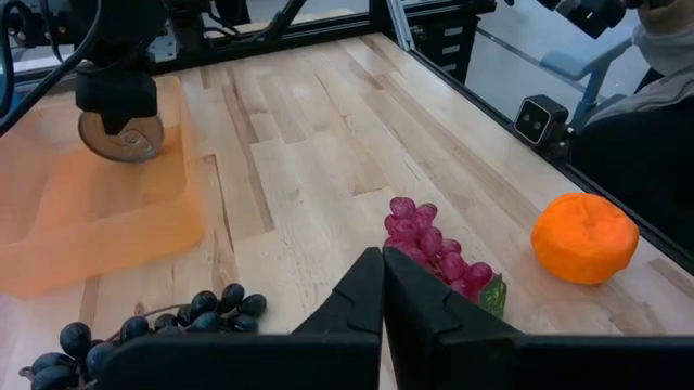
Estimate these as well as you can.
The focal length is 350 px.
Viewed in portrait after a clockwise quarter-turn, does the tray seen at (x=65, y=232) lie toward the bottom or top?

top

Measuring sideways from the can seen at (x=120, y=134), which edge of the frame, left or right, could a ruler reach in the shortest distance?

left

